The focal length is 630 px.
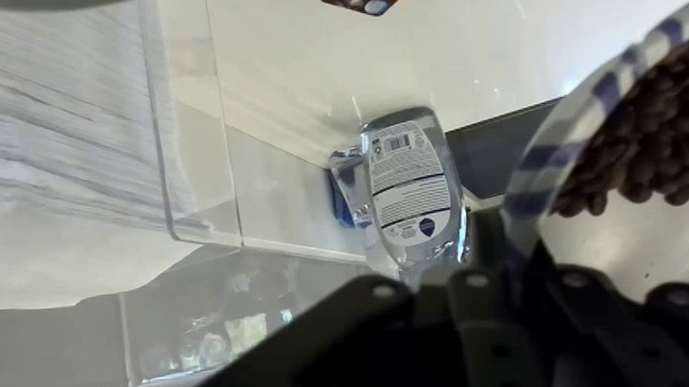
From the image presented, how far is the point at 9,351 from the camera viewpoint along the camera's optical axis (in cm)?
32.3

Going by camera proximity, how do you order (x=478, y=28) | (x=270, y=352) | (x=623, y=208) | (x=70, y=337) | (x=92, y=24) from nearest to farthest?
(x=270, y=352), (x=623, y=208), (x=92, y=24), (x=70, y=337), (x=478, y=28)

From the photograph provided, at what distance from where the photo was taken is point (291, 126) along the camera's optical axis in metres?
0.599

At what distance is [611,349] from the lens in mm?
97

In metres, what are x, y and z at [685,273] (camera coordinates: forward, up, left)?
(0.199, -0.026, -0.110)

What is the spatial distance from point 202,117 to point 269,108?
0.205 ft

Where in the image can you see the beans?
(685,114)

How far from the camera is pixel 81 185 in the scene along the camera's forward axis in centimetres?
23.1

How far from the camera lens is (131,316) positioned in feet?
1.337

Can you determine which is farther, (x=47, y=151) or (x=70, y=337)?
(x=70, y=337)

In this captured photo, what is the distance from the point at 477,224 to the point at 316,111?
434 mm

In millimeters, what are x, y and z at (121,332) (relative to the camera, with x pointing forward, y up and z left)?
(396, -85, 135)

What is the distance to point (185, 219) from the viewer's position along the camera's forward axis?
0.280 m

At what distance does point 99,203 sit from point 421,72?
0.352 m

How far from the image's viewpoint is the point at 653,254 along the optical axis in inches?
7.58

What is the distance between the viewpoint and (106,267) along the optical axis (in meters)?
0.268

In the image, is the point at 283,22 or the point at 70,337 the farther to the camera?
the point at 283,22

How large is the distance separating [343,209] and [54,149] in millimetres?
529
